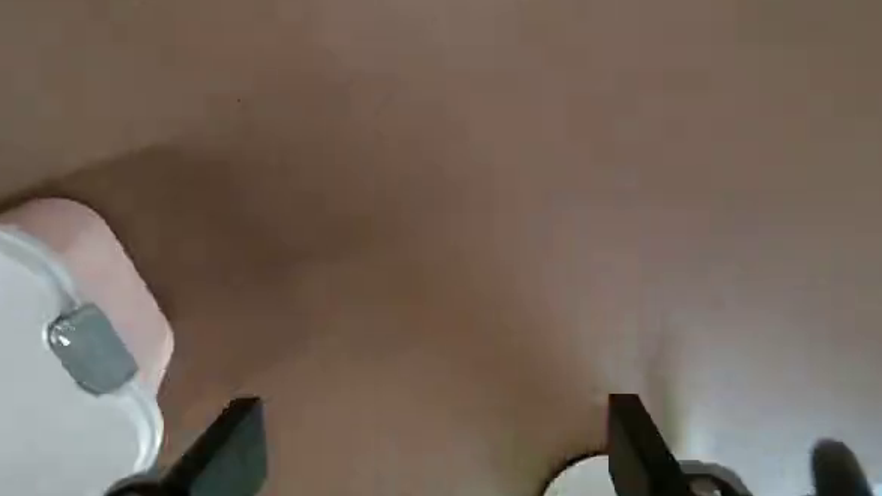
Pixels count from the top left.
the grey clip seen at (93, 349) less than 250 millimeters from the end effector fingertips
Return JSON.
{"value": false}
